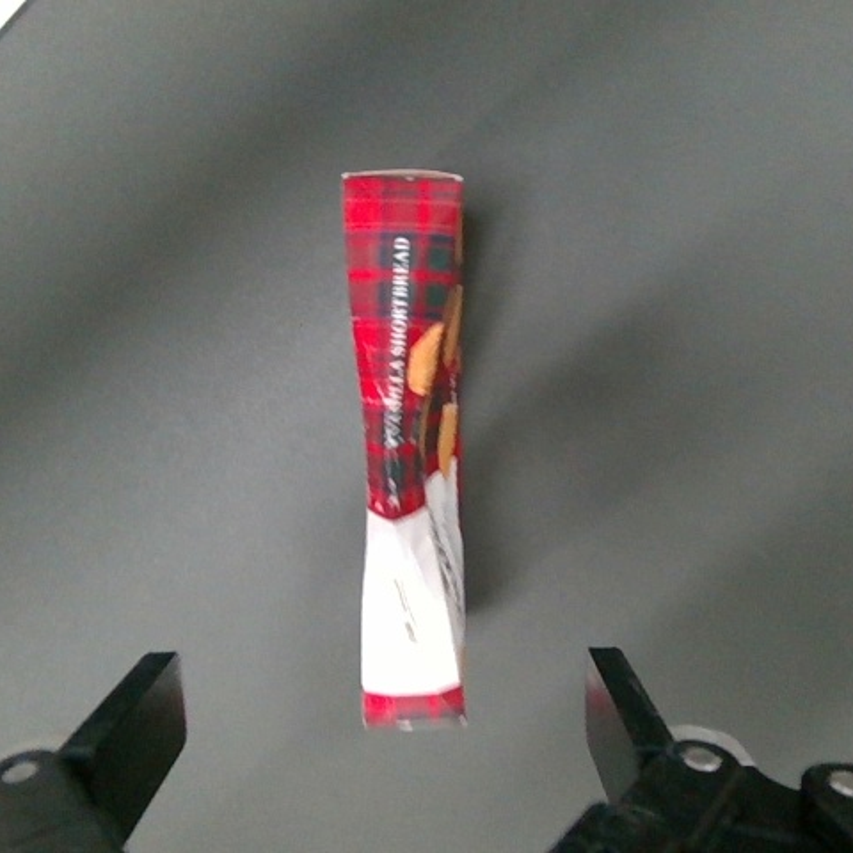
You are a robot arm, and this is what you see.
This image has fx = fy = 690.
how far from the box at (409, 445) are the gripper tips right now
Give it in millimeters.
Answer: 96 millimeters
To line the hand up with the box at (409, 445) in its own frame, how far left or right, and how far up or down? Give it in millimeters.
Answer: 5 millimeters right and 35 millimeters up
